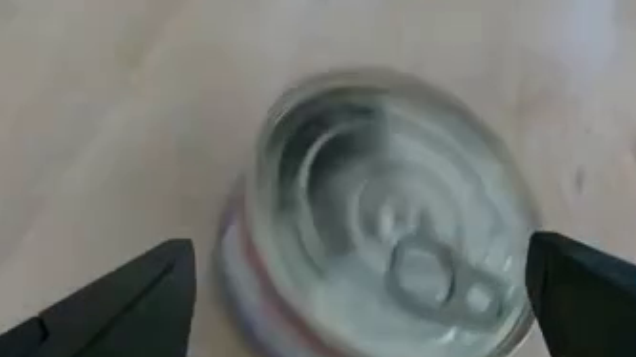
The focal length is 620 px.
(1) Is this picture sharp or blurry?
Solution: It's rather blurry, with soft edges throughout.
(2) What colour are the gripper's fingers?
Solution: Black
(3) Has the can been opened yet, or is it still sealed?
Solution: Still sealed
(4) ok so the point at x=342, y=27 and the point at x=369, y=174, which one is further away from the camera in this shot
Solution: The point at x=342, y=27.
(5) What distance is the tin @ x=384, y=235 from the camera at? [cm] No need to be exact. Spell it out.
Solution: Seventeen centimetres.
